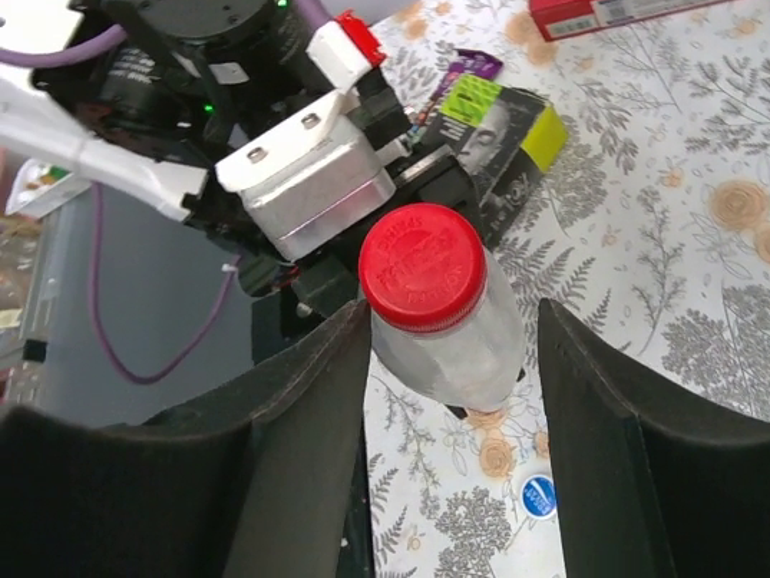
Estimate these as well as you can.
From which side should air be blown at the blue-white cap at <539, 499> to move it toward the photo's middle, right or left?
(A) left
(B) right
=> (B) right
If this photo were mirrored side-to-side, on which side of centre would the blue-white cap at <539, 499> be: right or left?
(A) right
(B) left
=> (B) left
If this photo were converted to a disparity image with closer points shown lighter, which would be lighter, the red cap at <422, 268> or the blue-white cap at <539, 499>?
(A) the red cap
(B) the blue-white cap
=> (A) the red cap
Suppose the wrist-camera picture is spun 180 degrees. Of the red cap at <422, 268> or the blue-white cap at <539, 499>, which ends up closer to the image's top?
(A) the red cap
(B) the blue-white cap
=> (B) the blue-white cap
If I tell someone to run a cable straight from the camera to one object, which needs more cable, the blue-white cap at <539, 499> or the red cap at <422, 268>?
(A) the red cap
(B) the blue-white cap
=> (B) the blue-white cap
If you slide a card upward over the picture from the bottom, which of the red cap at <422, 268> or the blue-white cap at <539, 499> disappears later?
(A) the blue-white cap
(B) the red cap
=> (B) the red cap
